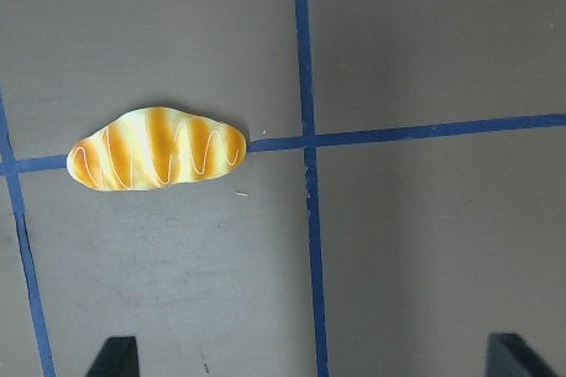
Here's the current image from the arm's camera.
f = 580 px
<question>What would you say the width of the toy bread roll is, in cm? Roughly is fine. Answer in a sentence.</question>
<answer>The width across the toy bread roll works out to 6 cm.</answer>
<question>How long is the toy bread roll in actual size, in cm? Roughly is fine. Answer in a sentence.</question>
<answer>Judging from the image, the toy bread roll is about 14 cm long.</answer>
<question>Guess how far the toy bread roll is from the lens. Report lengths in cm. Roughly is fine. Answer in a sentence.</question>
<answer>The distance between the camera and the toy bread roll comes out to 43 cm.</answer>
